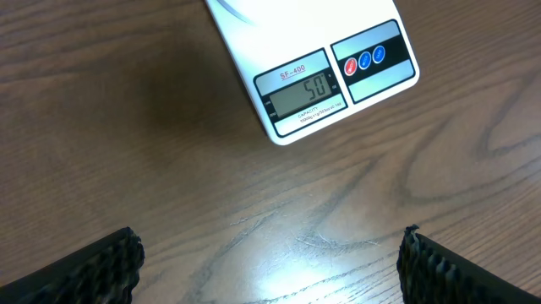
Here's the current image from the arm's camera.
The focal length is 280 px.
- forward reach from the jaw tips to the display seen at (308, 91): 15.9 cm.
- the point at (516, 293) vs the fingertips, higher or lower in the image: Lower.
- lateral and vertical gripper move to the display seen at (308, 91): 3.0 cm to the right, 1.6 cm up.
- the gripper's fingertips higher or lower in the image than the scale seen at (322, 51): Lower.
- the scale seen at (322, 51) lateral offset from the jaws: 4.2 cm to the right.
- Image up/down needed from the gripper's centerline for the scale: Up.
